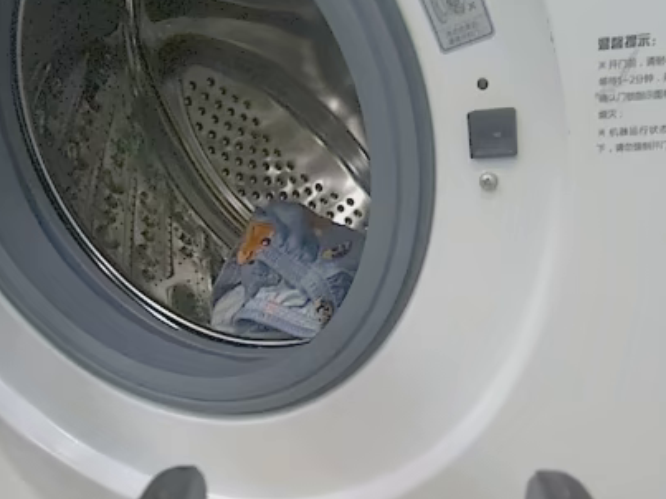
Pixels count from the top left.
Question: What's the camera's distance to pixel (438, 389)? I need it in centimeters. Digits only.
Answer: 44.1

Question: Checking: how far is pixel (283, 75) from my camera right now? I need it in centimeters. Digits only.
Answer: 80.3

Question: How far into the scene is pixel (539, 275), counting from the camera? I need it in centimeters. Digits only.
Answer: 39.5

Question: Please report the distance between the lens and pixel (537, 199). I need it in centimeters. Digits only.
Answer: 38.4

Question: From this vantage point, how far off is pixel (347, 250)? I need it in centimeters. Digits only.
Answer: 57.8

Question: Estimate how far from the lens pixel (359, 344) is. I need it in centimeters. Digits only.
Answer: 45.0

